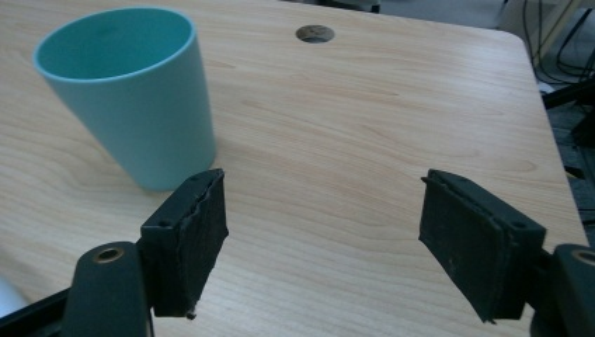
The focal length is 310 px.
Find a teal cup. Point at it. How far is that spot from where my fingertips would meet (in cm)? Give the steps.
Where the fingertips would meet: at (321, 186), depth ~ 11.2 cm
Teal cup: at (118, 62), depth ~ 21.0 cm
Ahead = object depth - fingertip depth = 21.0 - 11.2 = 9.8 cm
Right of the fingertips ~ -13.3 cm
Down from the fingertips ~ -8.0 cm
Total distance = sqrt(ahead**2 + right**2 + down**2) = sqrt(9.8**2 + (-13.3)**2 + (-8.0)**2) = 18.4 cm
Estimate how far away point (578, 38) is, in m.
1.742
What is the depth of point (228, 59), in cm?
34.5
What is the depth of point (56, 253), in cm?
19.6
